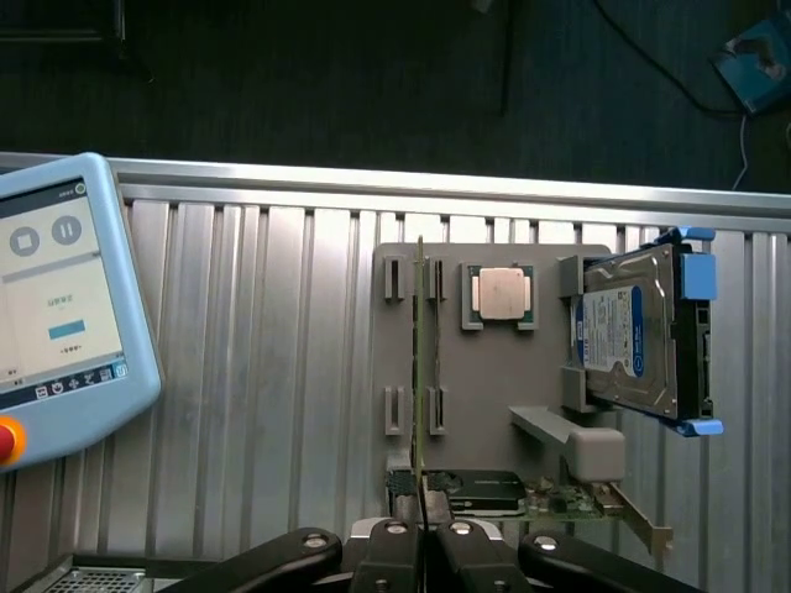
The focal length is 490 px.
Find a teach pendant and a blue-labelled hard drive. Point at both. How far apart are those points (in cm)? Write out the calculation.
Teach pendant: pixel (54, 297), depth ≈ 37.9 cm
Blue-labelled hard drive: pixel (632, 334), depth ≈ 31.3 cm
Difference in the image plane ≈ 42.1 cm
Depth difference = 37.9 - 31.3 = 6.6 cm
Straight-line distance = sqrt(difference in the image plane^2 + depth difference^2) = sqrt(42.1^2 + 6.6^2) = 42.6 cm
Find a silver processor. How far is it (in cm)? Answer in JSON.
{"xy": [503, 294], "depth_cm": 40.4}
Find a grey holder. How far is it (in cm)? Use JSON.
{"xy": [482, 383], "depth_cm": 41.1}
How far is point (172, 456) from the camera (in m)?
0.408
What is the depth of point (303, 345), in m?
0.418
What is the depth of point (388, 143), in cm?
128.3
